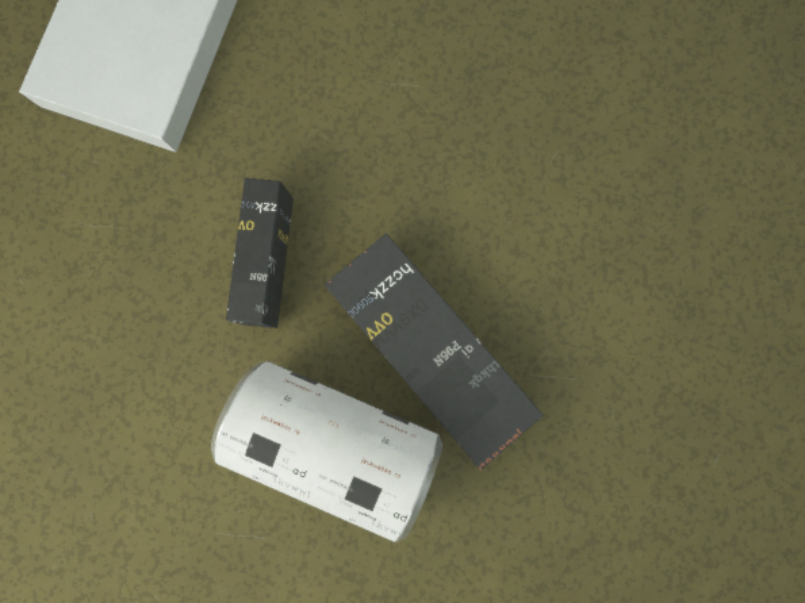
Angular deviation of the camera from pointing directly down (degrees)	7 degrees
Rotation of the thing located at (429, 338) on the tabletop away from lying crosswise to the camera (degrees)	50 degrees
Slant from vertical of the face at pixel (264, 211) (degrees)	90 degrees
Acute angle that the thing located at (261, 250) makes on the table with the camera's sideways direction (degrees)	84 degrees
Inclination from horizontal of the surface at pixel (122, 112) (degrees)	0 degrees
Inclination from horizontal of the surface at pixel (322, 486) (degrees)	26 degrees
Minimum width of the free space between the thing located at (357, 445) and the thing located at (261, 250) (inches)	0.9 inches
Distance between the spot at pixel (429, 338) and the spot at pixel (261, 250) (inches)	4.6 inches
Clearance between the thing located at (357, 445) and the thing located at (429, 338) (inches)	0.2 inches
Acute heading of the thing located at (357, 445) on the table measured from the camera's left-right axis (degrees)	23 degrees
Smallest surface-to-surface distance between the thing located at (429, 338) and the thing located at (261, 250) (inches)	1.3 inches
